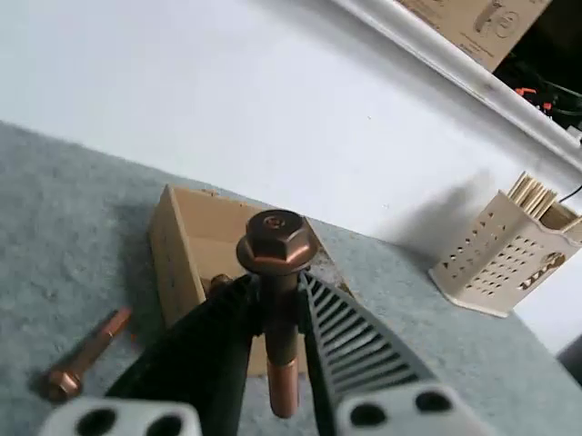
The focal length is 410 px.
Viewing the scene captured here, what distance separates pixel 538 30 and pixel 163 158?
0.562m

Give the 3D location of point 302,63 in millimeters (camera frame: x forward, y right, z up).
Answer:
(440, 12, 166)

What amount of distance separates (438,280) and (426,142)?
0.681 feet

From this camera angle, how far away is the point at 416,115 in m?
0.524

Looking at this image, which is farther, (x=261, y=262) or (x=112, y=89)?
(x=112, y=89)

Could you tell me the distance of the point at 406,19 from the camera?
0.422 m

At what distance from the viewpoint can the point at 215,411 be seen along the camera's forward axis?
77 millimetres

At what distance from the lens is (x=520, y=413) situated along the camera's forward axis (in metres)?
0.442

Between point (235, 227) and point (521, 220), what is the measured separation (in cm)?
37.9

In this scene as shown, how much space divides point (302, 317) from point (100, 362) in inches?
7.37

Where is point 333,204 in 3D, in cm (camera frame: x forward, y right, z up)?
(56.7, 5.9, 1.8)

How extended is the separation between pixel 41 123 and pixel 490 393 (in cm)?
53.6

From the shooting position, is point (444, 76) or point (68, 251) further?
point (444, 76)

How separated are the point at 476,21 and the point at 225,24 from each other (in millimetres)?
281

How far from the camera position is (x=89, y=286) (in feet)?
0.933

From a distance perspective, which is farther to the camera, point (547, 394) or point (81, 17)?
point (547, 394)

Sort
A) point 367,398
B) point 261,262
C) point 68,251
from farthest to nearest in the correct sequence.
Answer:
1. point 68,251
2. point 261,262
3. point 367,398

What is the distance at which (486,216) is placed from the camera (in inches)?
22.76

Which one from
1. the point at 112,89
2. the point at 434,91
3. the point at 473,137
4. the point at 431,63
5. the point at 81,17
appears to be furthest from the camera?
the point at 473,137

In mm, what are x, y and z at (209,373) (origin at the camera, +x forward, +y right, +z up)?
(85, -17, -32)

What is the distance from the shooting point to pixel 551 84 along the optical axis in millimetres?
567

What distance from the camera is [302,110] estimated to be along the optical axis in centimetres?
47.2

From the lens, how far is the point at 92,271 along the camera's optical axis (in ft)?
0.974
